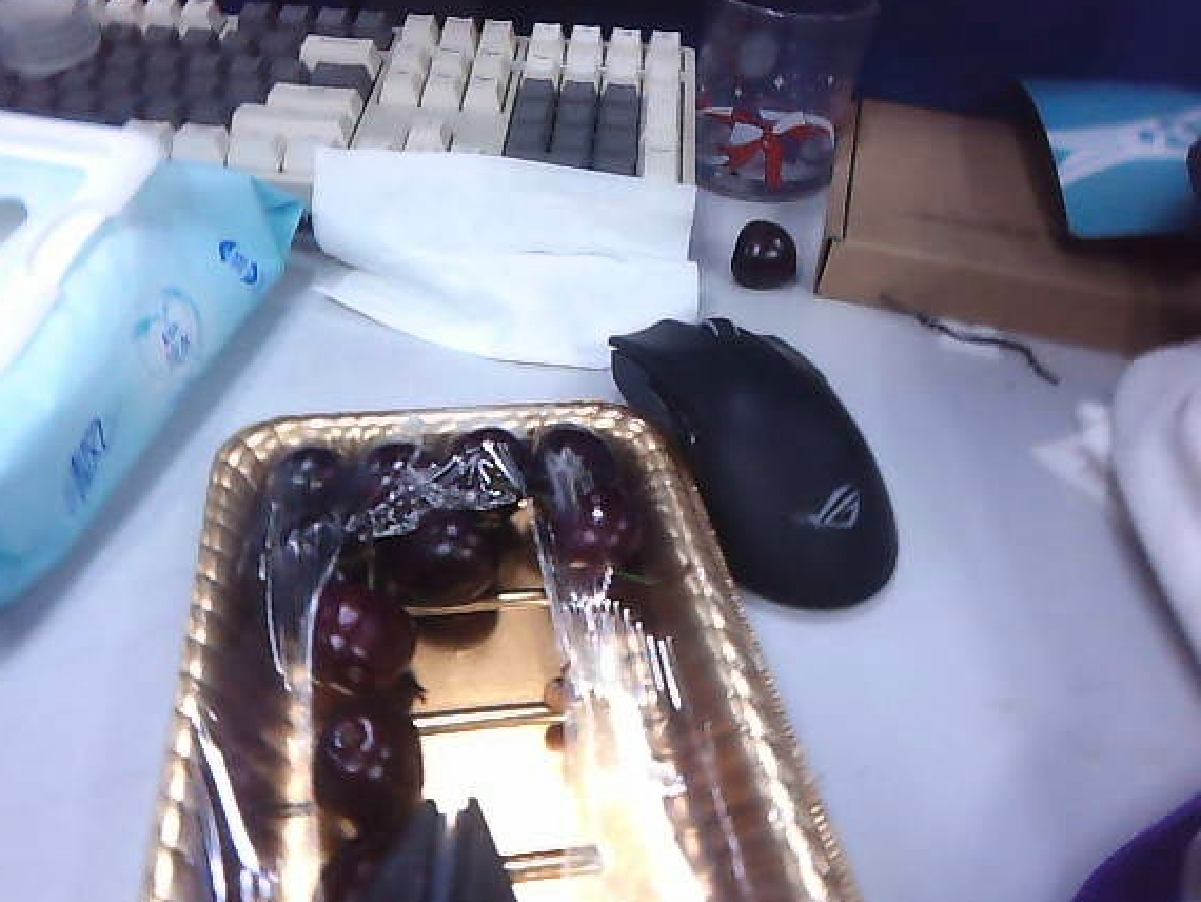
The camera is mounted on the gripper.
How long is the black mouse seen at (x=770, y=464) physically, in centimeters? 11.0 centimeters
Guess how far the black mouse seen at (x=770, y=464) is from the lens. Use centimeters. 28.3 centimeters
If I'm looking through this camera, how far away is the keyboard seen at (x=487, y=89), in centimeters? 44.0 centimeters
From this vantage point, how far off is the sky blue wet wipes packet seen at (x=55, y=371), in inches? 10.5 inches
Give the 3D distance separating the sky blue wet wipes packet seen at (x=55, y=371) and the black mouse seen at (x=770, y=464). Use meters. 0.204 meters
